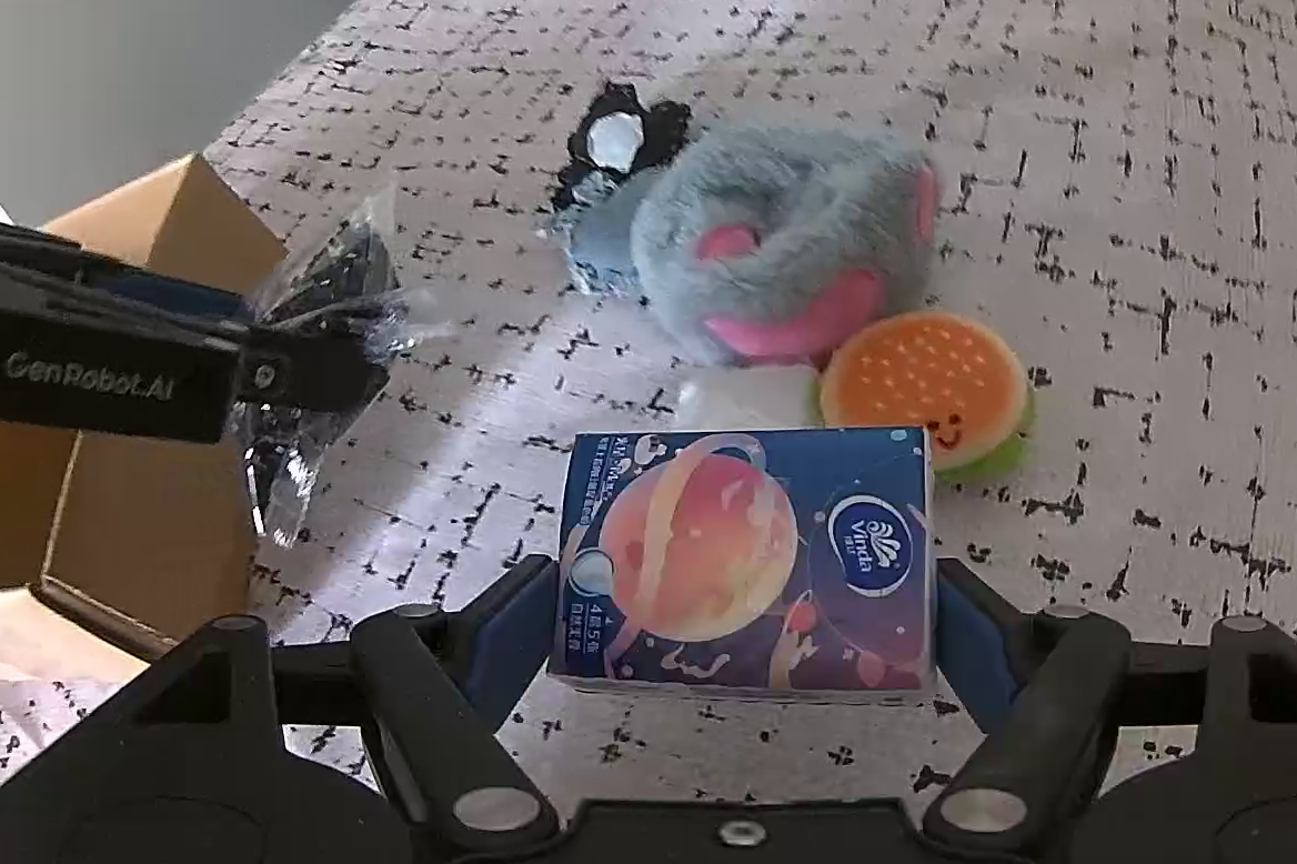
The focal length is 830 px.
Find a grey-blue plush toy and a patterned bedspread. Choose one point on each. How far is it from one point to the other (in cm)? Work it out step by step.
Grey-blue plush toy: pixel (786, 245), depth ≈ 22.7 cm
Patterned bedspread: pixel (1108, 84), depth ≈ 33.7 cm
Difference in the image plane ≈ 18.3 cm
Depth difference = 33.7 − 22.7 = 11.0 cm
Total distance = √(difference in the image plane² + depth difference²) = √(18.3² + 11.0²) = 21.4 cm
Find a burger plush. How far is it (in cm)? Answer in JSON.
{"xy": [925, 395], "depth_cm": 22.4}
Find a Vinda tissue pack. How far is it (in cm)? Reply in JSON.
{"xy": [747, 562], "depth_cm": 13.4}
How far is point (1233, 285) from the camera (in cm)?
26.3
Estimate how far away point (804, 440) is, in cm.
14.4
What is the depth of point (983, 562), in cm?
22.2
